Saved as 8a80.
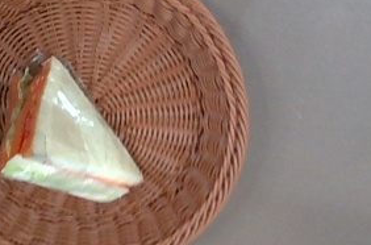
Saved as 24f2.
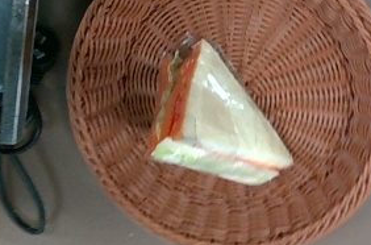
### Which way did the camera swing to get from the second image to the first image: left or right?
right

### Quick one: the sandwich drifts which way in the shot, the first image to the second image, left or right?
right

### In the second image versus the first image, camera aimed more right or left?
left

